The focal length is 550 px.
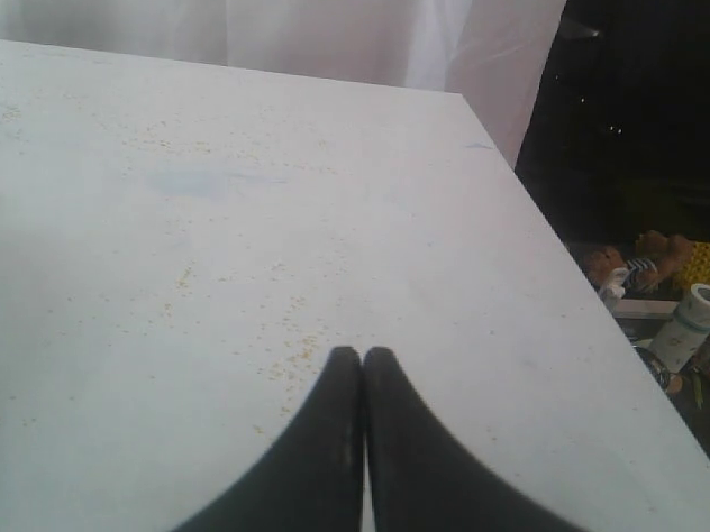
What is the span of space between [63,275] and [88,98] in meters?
0.279

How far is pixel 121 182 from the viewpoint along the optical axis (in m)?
0.451

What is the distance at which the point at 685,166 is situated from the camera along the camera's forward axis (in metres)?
2.570

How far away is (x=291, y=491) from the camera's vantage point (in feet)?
0.227

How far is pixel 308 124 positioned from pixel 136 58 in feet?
0.783

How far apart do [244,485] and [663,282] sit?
1.780 meters

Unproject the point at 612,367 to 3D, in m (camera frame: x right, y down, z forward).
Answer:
(0.170, 0.067, 0.372)

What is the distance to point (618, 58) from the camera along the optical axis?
8.895 feet

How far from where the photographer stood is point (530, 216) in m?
0.514

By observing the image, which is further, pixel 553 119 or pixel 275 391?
pixel 553 119

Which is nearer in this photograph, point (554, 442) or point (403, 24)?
point (554, 442)

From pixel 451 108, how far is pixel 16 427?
58.8 centimetres

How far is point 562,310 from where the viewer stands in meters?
0.411

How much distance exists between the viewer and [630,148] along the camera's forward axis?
2.550m

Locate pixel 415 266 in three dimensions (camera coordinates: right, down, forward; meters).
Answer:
(0.046, 0.000, 0.425)

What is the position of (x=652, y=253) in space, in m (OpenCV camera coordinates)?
(0.924, -0.041, 1.742)

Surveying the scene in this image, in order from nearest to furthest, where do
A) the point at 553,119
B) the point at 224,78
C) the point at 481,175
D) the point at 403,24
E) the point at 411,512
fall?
the point at 411,512 → the point at 481,175 → the point at 224,78 → the point at 403,24 → the point at 553,119

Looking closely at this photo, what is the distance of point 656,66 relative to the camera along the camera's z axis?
254.5cm

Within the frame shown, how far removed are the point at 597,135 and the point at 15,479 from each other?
2796mm

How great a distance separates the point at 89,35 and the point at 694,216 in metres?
2.254

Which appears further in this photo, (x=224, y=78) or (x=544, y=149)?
(x=544, y=149)

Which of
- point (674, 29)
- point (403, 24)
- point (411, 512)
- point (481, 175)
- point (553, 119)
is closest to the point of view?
point (411, 512)

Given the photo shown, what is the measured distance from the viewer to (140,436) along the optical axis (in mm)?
282
